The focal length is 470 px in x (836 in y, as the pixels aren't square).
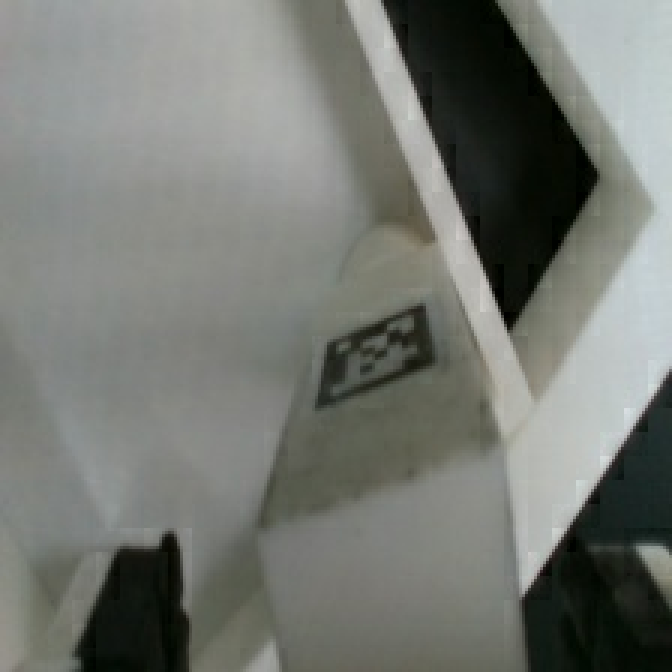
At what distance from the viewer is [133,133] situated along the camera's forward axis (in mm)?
143

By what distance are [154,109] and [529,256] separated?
114 mm

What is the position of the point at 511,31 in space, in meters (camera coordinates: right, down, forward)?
(0.047, -0.046, 0.130)

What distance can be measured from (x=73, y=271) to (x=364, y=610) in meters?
0.125

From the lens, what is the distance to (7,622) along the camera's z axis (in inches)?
6.42

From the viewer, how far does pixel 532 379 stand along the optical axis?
0.412 feet

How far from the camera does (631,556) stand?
7.9 centimetres

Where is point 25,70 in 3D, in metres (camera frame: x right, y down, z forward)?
(-0.094, -0.044, 0.142)

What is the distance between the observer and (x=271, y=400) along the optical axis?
155 mm

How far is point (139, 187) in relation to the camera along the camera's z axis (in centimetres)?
14.6

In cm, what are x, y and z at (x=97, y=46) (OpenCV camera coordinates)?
(-7.1, -4.7, 13.9)

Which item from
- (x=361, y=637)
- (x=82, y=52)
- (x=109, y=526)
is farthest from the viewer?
(x=109, y=526)

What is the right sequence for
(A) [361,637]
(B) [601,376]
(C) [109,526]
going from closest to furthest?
(A) [361,637]
(B) [601,376]
(C) [109,526]

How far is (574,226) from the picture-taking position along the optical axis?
0.446 feet

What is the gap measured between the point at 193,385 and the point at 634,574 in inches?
4.94

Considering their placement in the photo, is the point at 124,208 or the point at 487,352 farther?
the point at 124,208

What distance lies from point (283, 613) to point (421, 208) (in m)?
0.088

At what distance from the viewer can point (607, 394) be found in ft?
0.386

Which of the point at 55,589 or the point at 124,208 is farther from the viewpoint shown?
the point at 55,589

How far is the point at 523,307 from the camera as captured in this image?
5.62 inches

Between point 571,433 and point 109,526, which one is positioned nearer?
point 571,433

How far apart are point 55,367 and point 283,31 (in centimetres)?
9.8
